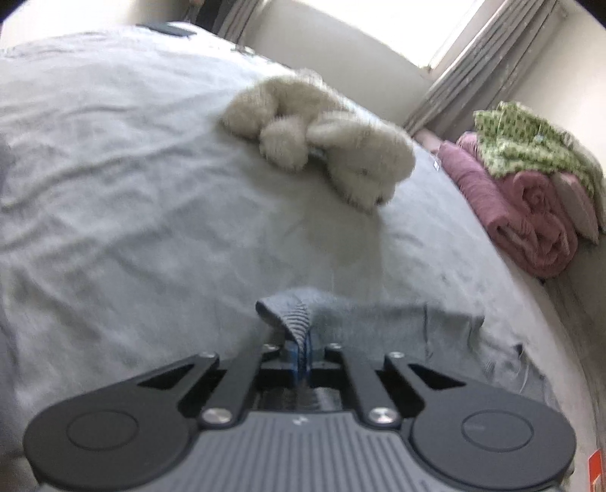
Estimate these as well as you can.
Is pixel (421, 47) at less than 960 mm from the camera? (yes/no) no
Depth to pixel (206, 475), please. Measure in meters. 0.042 m
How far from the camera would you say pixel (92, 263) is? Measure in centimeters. 14.1 cm
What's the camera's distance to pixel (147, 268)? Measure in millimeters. 162 mm
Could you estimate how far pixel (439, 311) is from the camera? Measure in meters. 0.279 m
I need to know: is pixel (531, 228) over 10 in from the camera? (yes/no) yes
